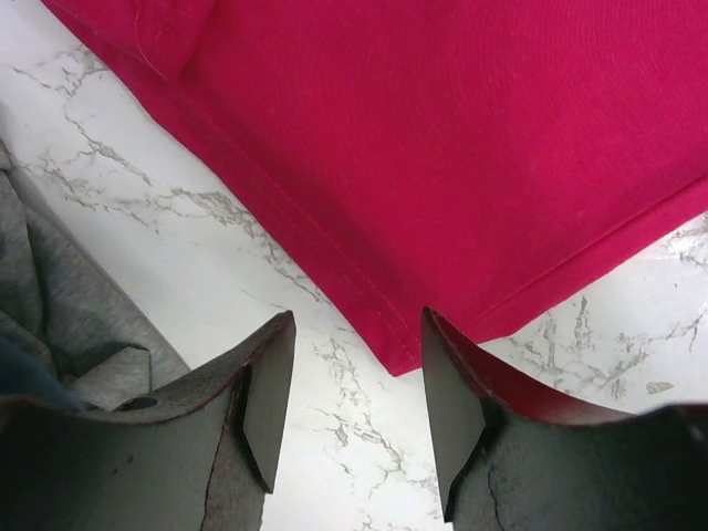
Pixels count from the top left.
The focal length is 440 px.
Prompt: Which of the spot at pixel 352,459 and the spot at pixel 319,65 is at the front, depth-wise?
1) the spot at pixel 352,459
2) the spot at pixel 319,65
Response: 2

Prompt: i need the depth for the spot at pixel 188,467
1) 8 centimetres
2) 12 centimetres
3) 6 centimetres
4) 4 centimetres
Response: 3

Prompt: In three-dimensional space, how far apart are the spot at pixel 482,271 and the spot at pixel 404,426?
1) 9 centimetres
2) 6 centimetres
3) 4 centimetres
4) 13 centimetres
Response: 1

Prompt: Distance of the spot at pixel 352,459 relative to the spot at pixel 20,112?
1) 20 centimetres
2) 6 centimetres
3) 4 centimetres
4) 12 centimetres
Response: 1

